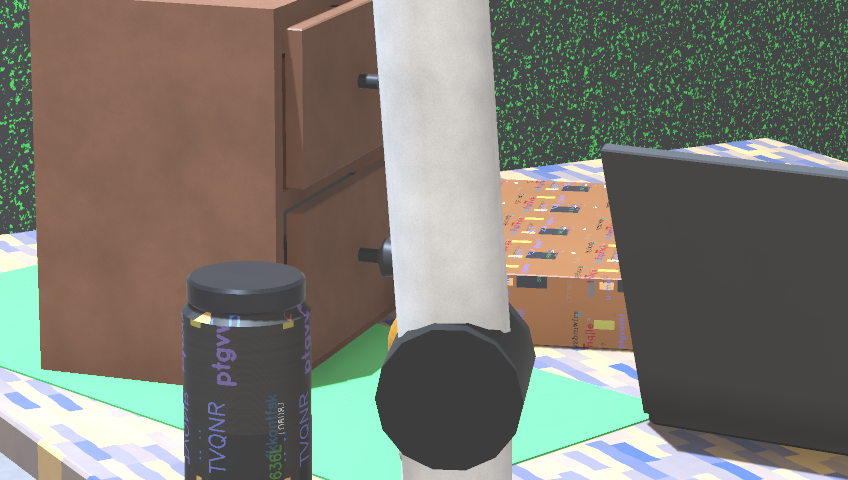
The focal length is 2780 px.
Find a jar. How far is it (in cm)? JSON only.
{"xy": [247, 373], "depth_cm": 155.9}
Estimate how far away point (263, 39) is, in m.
1.771
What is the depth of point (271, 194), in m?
1.795
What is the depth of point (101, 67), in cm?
181.5
